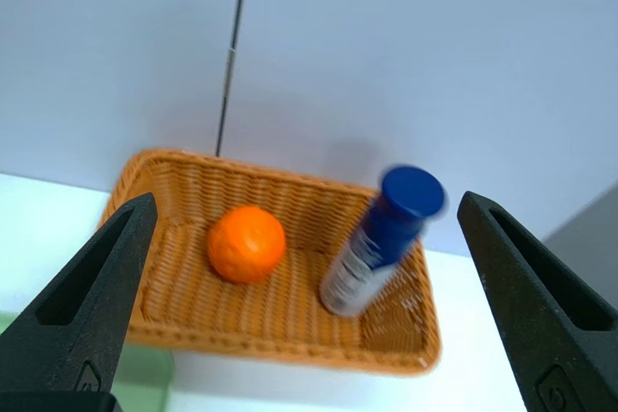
Across the image, toward the bottle, which way does the orange near (247, 244) need to go? Left or right? right
Does the orange near (247, 244) have a width larger than 16 centimetres? (Y/N) N
